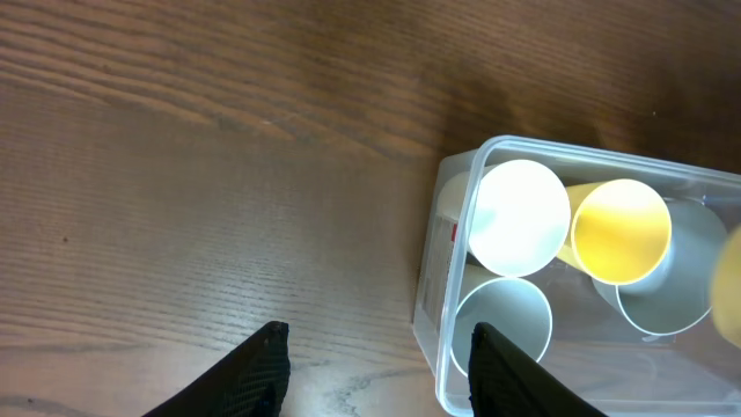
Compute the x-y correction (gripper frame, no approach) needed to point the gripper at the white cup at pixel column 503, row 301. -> 103 millimetres to the right / 126 millimetres down
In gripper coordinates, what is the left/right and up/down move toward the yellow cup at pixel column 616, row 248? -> 186 millimetres to the right / 81 millimetres down
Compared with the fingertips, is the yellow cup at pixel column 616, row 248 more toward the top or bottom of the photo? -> top
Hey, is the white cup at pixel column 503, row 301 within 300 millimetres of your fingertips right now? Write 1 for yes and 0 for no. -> 1
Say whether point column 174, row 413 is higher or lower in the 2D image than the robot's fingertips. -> lower
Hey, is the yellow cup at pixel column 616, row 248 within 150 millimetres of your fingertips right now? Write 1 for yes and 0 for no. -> 0
